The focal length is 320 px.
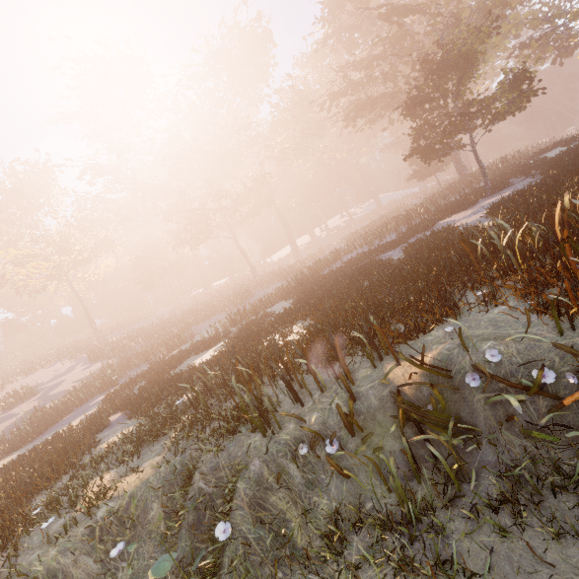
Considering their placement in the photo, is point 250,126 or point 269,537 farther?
point 250,126

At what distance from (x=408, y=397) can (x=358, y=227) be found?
58.6 meters

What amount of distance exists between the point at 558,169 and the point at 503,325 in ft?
45.4

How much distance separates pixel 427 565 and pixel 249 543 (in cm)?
230

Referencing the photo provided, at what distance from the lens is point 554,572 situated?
2971 mm

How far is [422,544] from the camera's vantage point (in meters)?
3.52

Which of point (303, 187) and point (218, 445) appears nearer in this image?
point (218, 445)

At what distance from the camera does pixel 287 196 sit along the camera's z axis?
236ft

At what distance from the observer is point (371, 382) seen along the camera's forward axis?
18.8 feet

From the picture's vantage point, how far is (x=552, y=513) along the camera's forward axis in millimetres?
3296

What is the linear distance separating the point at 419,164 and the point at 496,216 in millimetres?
32901

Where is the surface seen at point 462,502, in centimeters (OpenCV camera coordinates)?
(221, 274, 404)

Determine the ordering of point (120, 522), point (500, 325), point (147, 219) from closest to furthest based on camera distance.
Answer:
1. point (500, 325)
2. point (120, 522)
3. point (147, 219)

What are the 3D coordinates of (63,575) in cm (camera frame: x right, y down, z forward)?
(-403, 511, 538)

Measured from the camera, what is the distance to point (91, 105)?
47.0 metres

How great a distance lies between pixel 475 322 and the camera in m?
5.91

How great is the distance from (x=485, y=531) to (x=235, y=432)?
444 centimetres

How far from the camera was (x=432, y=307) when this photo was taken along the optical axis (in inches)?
285

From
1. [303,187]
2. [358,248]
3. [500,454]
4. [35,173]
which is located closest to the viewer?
[500,454]

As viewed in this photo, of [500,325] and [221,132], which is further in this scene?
[221,132]

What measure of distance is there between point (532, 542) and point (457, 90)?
2106 centimetres

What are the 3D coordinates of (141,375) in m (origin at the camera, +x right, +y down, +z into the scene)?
(-10.09, 5.88, 21.07)

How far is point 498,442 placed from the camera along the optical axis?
4.19 m
